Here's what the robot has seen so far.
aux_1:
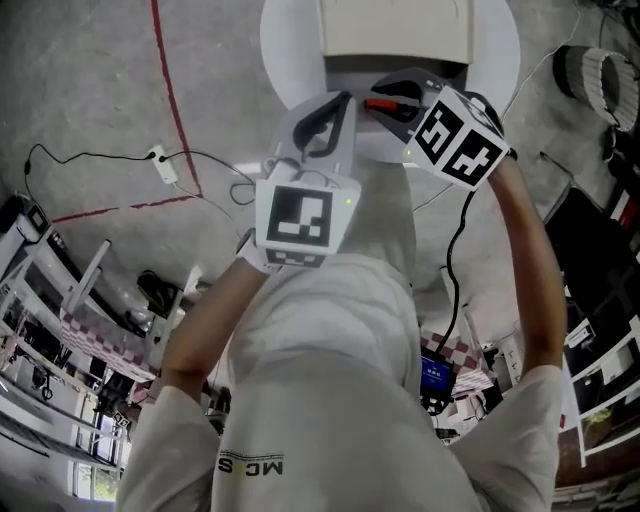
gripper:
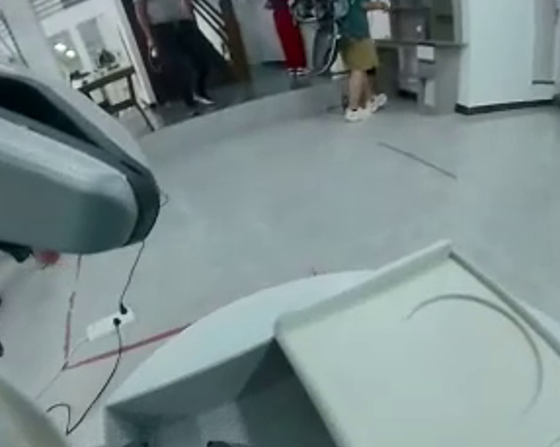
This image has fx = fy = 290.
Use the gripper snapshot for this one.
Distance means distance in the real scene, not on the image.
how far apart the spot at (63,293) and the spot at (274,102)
approximately 2.68m

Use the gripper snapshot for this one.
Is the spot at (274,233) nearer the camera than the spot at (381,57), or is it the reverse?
the spot at (274,233)

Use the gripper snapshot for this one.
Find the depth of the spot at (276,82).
approximately 3.73m

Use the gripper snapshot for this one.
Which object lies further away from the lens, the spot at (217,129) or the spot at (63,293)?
the spot at (217,129)

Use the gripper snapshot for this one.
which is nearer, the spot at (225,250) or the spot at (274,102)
the spot at (225,250)

